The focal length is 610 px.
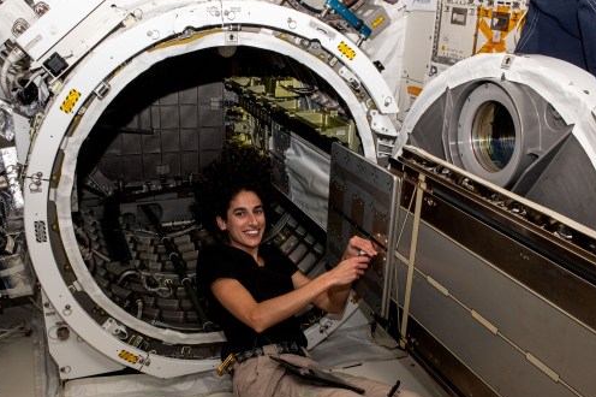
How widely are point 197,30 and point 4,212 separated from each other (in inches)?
68.1

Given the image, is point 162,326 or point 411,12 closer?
point 162,326

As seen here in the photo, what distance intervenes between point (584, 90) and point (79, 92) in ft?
6.93

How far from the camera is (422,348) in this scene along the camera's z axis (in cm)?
281

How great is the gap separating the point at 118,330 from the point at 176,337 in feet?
1.10

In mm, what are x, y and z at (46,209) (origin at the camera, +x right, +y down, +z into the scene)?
(-1205, 55, 2932)

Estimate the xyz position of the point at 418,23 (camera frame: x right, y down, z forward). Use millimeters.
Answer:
(818, -1182, 4178)

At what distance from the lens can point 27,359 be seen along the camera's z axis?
3716mm

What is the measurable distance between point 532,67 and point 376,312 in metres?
1.36

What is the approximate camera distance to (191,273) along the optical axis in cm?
442

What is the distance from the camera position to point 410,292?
2.85 metres

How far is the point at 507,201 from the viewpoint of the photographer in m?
2.16

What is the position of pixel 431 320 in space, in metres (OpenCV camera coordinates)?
(0.60, 0.54, 2.70)

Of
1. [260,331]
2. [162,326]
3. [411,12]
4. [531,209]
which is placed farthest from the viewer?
[411,12]

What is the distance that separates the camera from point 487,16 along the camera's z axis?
3.41m

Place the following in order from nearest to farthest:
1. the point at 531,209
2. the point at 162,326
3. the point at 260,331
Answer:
the point at 531,209, the point at 260,331, the point at 162,326

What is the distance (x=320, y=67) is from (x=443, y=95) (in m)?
0.77

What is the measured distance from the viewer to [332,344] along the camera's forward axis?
3.89 m

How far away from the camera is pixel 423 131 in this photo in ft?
9.33

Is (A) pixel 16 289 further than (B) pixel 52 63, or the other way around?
(A) pixel 16 289

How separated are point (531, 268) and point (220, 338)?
6.54 feet

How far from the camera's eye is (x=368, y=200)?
9.45 feet

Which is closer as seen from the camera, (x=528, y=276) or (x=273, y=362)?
(x=528, y=276)
